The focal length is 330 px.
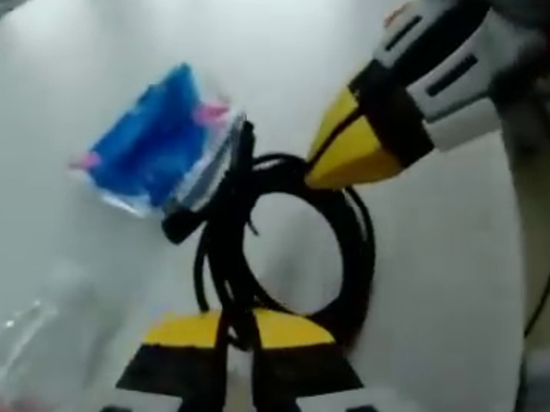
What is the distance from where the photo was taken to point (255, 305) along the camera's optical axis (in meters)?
0.13

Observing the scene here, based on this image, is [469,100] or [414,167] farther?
[414,167]

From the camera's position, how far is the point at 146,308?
0.18 metres

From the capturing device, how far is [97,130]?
0.27 metres

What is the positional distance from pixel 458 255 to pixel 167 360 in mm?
204

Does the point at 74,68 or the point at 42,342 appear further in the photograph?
the point at 74,68

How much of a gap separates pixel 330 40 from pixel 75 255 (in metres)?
0.38

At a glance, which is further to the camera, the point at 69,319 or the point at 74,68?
the point at 74,68

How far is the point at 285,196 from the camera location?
0.756 feet

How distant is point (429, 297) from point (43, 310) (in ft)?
0.81

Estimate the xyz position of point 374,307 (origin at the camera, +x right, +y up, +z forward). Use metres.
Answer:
(0.061, -0.061, 0.183)

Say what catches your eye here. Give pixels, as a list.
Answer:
- coiled black cable [288,251]

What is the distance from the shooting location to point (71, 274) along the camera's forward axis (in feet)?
0.60

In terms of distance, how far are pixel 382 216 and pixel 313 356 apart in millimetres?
160

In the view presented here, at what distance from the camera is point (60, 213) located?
21.0 cm

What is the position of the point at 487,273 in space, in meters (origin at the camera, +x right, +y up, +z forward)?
(0.154, -0.051, 0.194)

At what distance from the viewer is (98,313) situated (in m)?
0.17

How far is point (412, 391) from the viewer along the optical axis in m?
0.15
